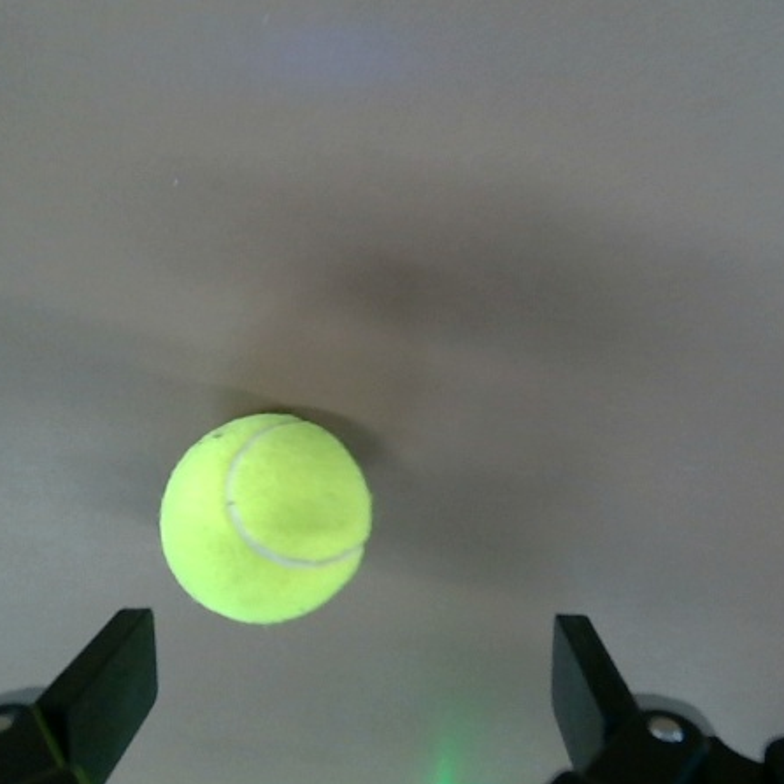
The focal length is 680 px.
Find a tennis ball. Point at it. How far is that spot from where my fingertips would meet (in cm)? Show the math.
Where the fingertips would meet: pixel (359, 628), depth ≈ 16.4 cm
Tennis ball: pixel (265, 500), depth ≈ 18.5 cm
Forward = object depth - fingertip depth = 18.5 - 16.4 = 2.1 cm
Right of the fingertips ≈ -2.7 cm
Down from the fingertips ≈ -2.7 cm
Straight-line distance = sqrt(forward^2 + right^2 + down^2) = sqrt(2.1^2 + (-2.7)^2 + (-2.7)^2) = 4.4 cm
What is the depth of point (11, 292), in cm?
20.6
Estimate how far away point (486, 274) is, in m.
0.215
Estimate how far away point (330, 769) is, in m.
0.346
